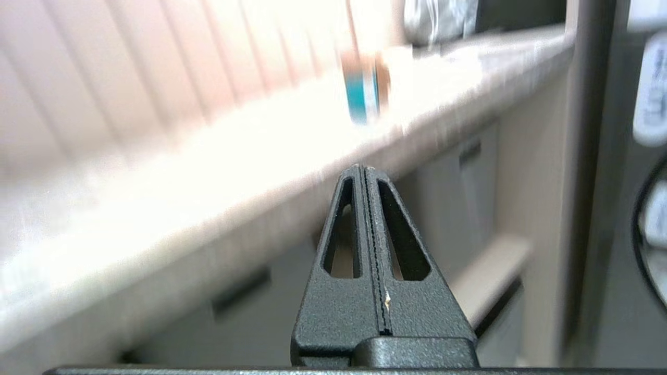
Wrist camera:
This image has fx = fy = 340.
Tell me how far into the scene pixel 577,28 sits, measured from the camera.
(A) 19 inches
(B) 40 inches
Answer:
A
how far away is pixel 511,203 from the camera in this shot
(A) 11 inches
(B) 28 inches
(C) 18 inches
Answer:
B
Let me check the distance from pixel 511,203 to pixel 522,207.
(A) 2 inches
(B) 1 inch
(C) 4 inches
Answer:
B
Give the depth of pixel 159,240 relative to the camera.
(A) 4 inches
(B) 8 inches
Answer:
B
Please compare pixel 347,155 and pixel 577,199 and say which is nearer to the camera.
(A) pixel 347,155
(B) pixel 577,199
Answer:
A
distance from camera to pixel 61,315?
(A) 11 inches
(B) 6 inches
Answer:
B
